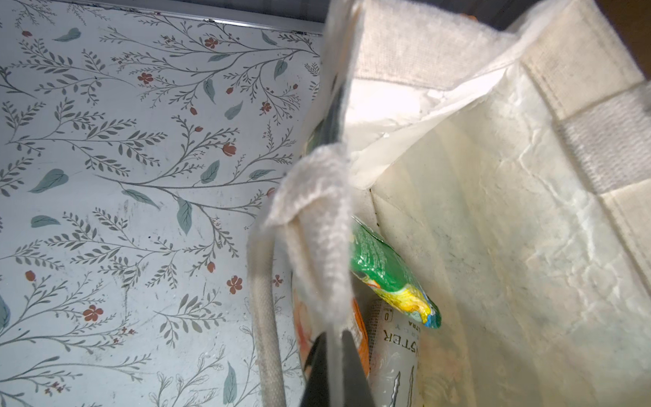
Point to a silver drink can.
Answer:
(398,365)

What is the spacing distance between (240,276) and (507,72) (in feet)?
0.922

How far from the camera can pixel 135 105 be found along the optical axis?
0.302 meters

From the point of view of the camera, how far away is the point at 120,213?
0.896ft

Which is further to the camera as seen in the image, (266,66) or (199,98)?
(266,66)

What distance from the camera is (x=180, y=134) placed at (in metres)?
0.306

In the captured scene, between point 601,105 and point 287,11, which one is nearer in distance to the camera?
point 601,105

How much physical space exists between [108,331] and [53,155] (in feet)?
0.592

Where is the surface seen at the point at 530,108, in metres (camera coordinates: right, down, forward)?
(0.100, -0.043, 0.117)

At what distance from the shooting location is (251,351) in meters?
0.269

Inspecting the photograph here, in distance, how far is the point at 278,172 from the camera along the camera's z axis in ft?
1.054

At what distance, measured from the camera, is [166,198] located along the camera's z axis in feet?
0.938

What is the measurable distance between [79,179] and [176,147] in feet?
0.313

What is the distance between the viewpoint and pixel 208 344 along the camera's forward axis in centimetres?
26.2

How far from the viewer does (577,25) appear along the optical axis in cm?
9.7

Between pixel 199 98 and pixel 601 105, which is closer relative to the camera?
pixel 601 105

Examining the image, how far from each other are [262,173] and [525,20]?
0.893 ft

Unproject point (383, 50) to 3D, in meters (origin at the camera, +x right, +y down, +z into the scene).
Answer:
(0.021, -0.050, 0.087)
